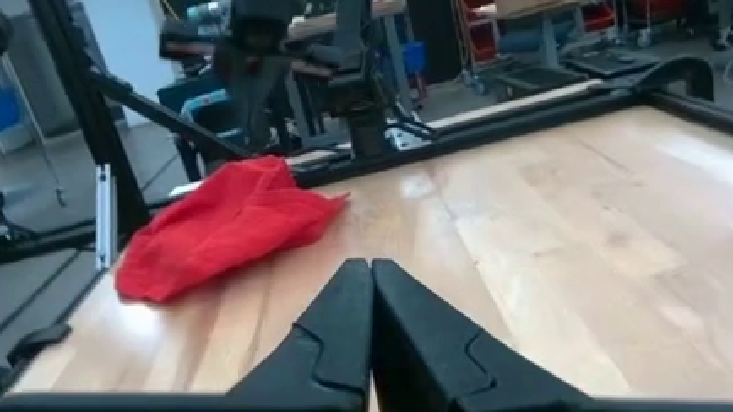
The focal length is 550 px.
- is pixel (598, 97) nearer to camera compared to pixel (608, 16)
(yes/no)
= Yes.
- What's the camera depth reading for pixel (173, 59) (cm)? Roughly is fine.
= 52
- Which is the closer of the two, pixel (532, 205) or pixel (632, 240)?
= pixel (632, 240)
